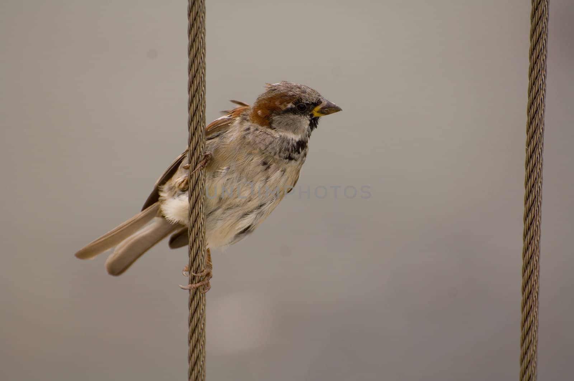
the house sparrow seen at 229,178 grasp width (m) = 0.053
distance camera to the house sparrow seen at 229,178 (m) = 0.363
